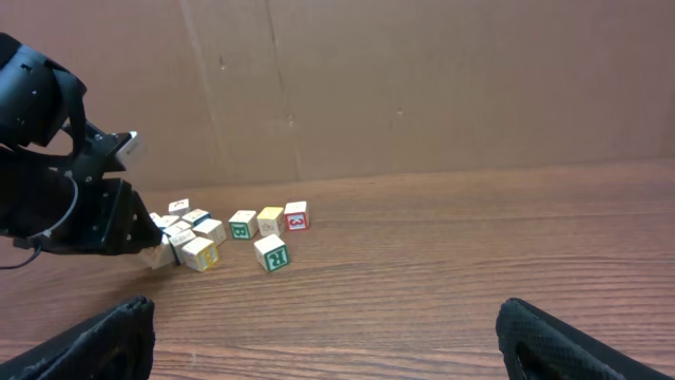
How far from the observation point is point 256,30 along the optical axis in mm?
550

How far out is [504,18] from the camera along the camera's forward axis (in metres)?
0.500

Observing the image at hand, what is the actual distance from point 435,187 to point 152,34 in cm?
54.0

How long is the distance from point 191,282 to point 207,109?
333 millimetres

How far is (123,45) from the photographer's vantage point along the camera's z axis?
0.591 metres

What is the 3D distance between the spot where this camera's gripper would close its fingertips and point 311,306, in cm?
27.4

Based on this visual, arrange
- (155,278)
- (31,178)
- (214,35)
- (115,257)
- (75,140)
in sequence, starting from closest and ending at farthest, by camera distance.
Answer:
(31,178)
(75,140)
(155,278)
(115,257)
(214,35)

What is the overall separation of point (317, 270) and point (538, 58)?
45.5 cm

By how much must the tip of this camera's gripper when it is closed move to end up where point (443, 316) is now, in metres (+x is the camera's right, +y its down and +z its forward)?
(0.103, 0.085, 0.225)

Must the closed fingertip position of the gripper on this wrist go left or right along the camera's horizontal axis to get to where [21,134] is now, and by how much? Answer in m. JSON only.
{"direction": "left", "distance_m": 0.228}

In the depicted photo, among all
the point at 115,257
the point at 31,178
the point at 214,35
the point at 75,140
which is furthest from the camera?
the point at 214,35

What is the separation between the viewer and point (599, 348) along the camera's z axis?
6.7 cm

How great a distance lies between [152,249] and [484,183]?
19.38 inches

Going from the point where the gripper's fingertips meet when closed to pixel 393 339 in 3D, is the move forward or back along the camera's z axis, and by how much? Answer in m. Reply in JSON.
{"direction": "forward", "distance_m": 0.210}

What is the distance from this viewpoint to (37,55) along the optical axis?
0.816ft

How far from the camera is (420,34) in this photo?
523 mm

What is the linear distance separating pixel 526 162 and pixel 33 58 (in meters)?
0.645

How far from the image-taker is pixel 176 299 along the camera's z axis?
0.392 m

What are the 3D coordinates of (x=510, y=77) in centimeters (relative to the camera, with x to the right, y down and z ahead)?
(27.6, -17.3, 53.1)

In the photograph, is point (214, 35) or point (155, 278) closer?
point (155, 278)

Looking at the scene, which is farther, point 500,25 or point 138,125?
point 138,125

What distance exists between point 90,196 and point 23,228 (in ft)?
0.177

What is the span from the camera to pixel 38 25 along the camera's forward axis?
0.602m

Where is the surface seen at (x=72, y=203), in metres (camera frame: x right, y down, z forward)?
(-0.227, 0.013, 0.294)

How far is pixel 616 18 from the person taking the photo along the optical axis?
19.00 inches

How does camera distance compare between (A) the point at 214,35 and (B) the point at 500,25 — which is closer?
(B) the point at 500,25

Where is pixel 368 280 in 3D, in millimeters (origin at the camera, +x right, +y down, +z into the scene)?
(38, 102, 379)
